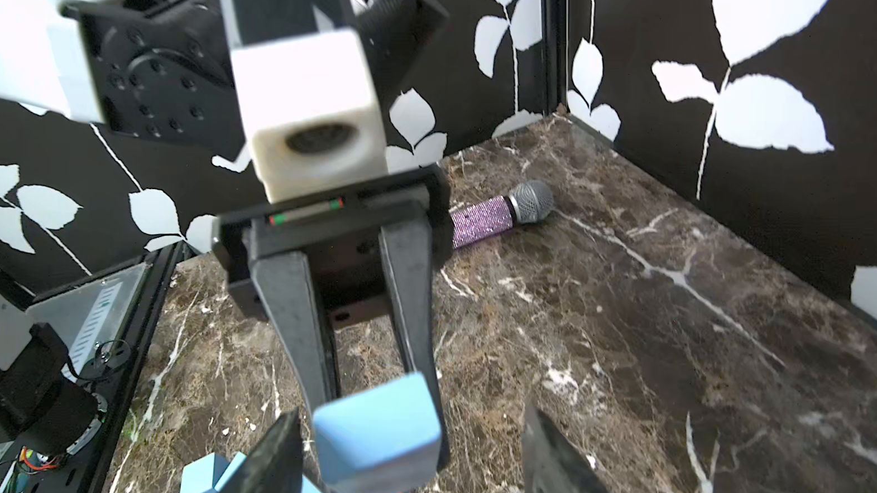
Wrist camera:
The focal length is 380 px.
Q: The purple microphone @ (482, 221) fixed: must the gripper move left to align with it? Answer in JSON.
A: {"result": false}
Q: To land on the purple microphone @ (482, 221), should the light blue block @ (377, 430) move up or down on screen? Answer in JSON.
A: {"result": "up"}
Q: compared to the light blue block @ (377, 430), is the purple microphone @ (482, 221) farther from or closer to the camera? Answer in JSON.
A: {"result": "farther"}
